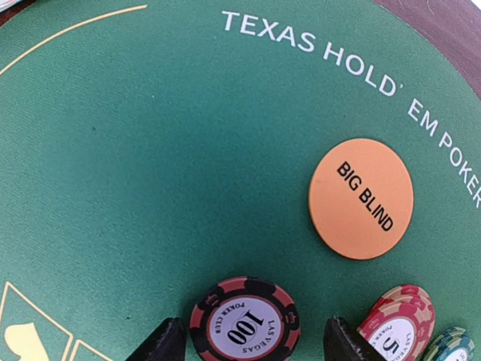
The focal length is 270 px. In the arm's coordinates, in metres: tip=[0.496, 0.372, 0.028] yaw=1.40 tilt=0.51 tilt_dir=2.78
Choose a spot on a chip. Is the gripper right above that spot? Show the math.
Chip: at (244, 331)
Going straight down, the gripper lands at: (254, 334)
Offset right in the picture ≈ -0.004 m
Offset up in the picture ≈ 0.004 m
Picture right, in the arm's axes = (cos(yaw), sin(yaw)) = (cos(1.40), sin(1.40)) = (0.170, 0.985)
Picture up, in the arm's axes = (-sin(yaw), cos(yaw)) = (-0.985, 0.170)
Move = offset right × picture right + offset up × picture up = -0.004 × (0.170, 0.985) + 0.004 × (-0.985, 0.170) = (-0.005, -0.003) m
New position = tip + move = (0.496, 0.372) + (-0.005, -0.003) = (0.491, 0.369) m
Distance to move = √((-0.005)² + (-0.003)²) = 0.006 m
Lined up (within 0.02 m)? 0.006 < 0.02, so yes
